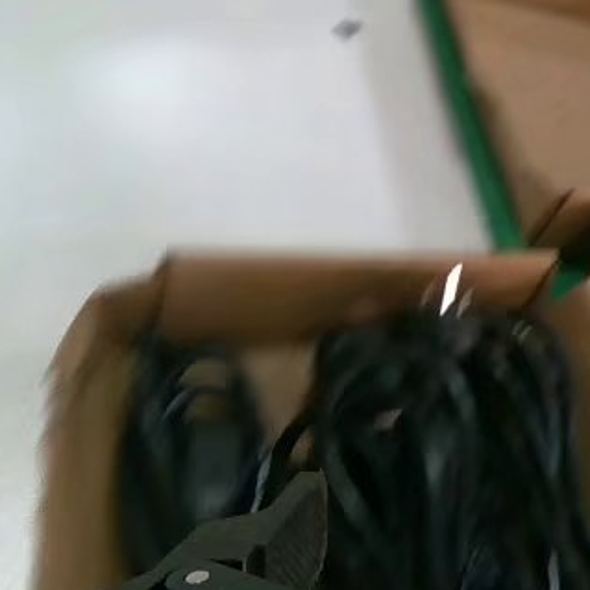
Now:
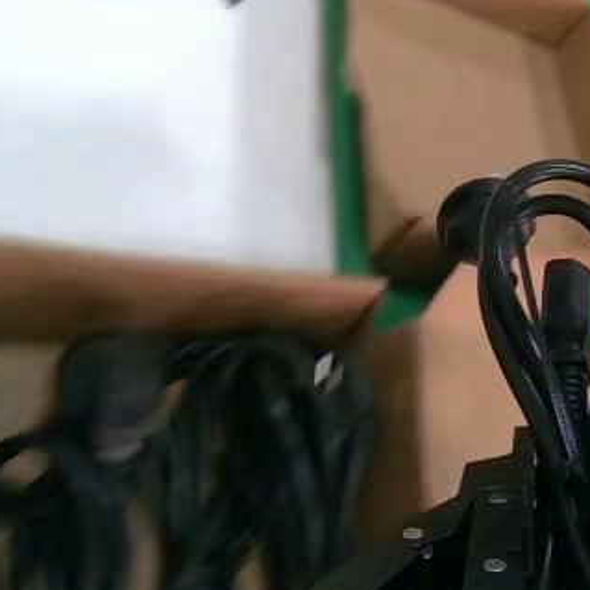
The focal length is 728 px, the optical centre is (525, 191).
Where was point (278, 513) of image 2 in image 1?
[521, 459]
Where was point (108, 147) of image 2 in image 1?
[287, 175]
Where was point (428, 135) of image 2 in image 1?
[541, 126]
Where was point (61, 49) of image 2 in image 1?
[228, 97]
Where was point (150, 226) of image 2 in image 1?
[338, 238]
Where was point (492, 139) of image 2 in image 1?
out of view
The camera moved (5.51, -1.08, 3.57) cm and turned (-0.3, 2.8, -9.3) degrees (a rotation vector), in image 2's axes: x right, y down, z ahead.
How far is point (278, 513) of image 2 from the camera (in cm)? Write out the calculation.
Same point in image 1: (521, 459)
Lens distortion: small
Corrected for the turn = (521, 459) rotated by (0.3, -2.8, 9.3) degrees = (443, 448)
Parallax in x = 443 - 278 = 165 px
Pixels from centre = 443 - 525 = -82 px
Depth = (focal length * move right - pixels from centre * move ahead) / parallax = (728 * 5.51 - (-82) * 3.57) / 165 = (4011.28 - (-292.74)) / 165 = 4304.02 / 165 = 26.1 cm
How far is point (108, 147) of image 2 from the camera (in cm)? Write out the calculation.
Same point in image 1: (287, 175)
Lens distortion: small
Corrected for the turn = (287, 175) rotated by (0.3, -2.8, 9.3) degrees = (253, 129)
Parallax in x = 253 - 108 = 145 px
Pixels from centre = 253 - 525 = -272 px
Depth = (focal length * move right - pixels from centre * move ahead) / parallax = (728 * 5.51 - (-272) * 3.57) / 145 = (4011.28 - (-971.04)) / 145 = 4982.32 / 145 = 34.4 cm
